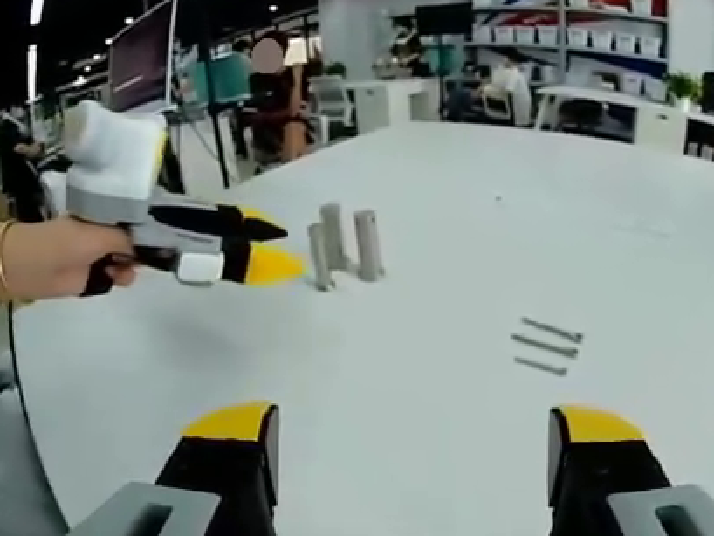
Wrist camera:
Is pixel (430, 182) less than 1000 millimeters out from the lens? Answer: yes
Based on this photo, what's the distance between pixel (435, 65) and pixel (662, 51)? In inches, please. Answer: ~124.0 inches
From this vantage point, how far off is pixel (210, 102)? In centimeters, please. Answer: Approximately 166.7 centimeters.
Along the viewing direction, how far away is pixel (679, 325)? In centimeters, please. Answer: Somewhere near 22.2 centimeters.
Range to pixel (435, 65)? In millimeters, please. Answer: About 3549 millimeters from the camera.
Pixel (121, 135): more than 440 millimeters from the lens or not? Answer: no
